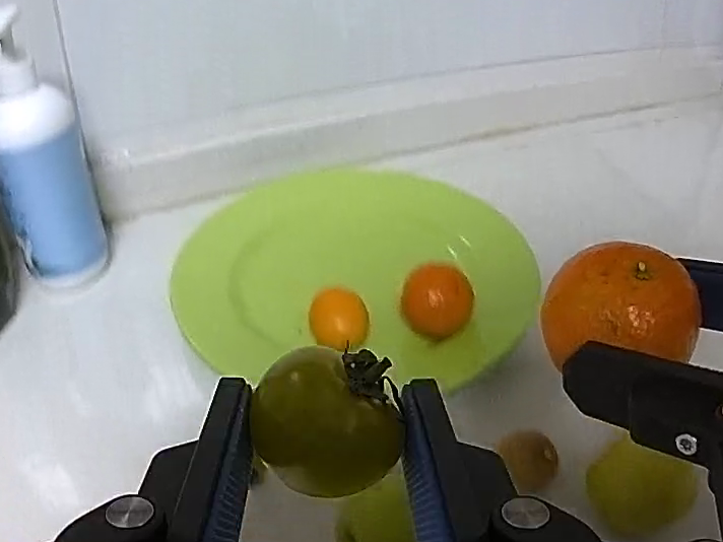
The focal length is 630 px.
- The dish soap bottle @ (30,123) — depth? Give it in millimetres. No need to be exact. Write numbers in words.
- Three hundred twenty-six millimetres
- depth from camera for the green tomato @ (324,420)
Give it in millimetres. No need to be exact. Write numbers in words.
- One hundred three millimetres
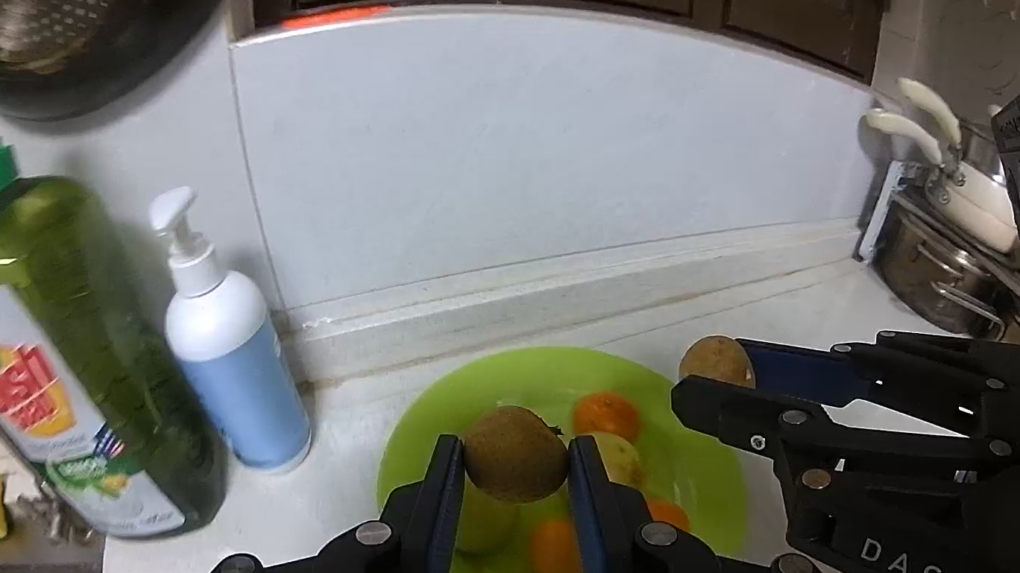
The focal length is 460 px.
- The green dish soap bottle — depth? Give it in millimetres. No need to be exact. Write numbers in words.
- One hundred sixty-eight millimetres
- depth from camera for the small orange @ (609,412)
Give it in millimetres. No need to be exact. Write numbers in words.
- Two hundred seventy-one millimetres
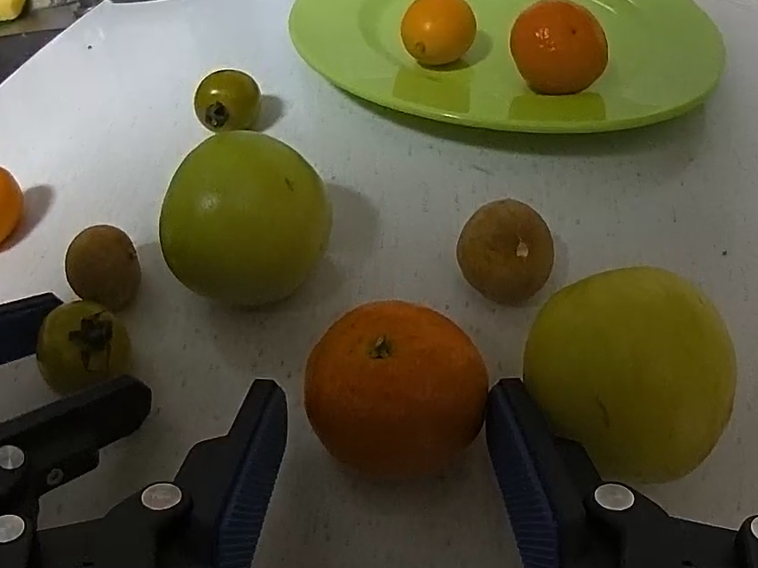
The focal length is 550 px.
- The lime-green plate — depth? Give it in millimetres. No need to be exact. Write numbers in words.
- Two hundred twenty-nine millimetres
- depth from camera for the large orange @ (395,381)
Give it in millimetres. No need to be exact. Write numbers in words.
- One hundred six millimetres
